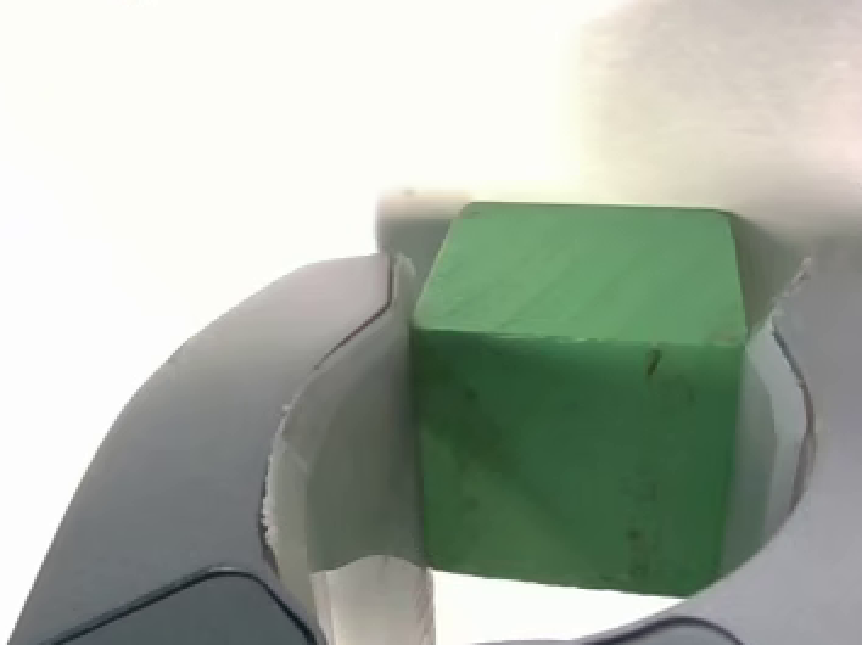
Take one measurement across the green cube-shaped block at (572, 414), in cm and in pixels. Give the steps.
Real size ≈ 5.3 cm
Edges: (559, 583), (588, 207)
Size in pixels = sqrt((588 - 559)^2 + (583 - 207)^2) = 377 px
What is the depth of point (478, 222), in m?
0.14
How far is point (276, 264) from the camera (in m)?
0.16
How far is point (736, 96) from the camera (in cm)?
13.0
